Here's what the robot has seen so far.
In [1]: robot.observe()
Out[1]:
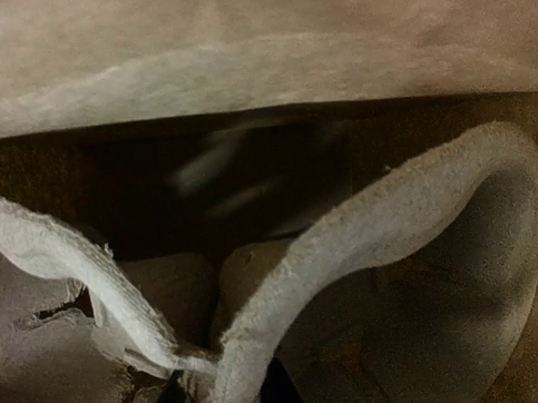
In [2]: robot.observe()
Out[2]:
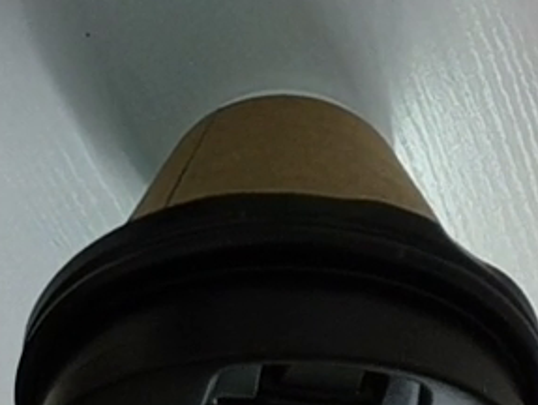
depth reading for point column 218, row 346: 7 centimetres
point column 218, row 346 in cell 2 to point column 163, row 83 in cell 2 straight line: 10 centimetres
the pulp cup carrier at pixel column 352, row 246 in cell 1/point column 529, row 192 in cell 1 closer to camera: The pulp cup carrier at pixel column 352, row 246 in cell 1
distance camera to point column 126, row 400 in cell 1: 11 centimetres
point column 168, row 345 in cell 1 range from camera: 6 centimetres
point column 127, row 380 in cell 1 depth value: 11 centimetres
